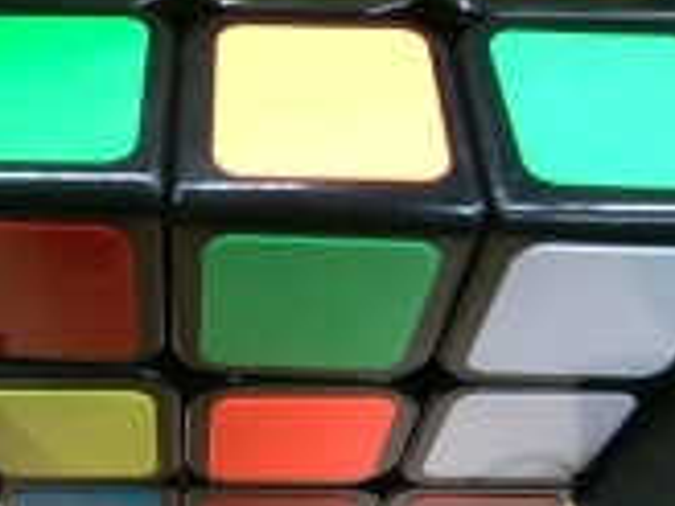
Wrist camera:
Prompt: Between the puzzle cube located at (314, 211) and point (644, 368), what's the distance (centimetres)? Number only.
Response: 3.3

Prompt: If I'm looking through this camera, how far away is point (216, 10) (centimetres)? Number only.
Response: 6.9

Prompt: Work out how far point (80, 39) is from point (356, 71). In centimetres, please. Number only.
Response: 2.0

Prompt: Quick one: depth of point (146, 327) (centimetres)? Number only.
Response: 6.7

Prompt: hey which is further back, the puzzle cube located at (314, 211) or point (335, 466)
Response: point (335, 466)

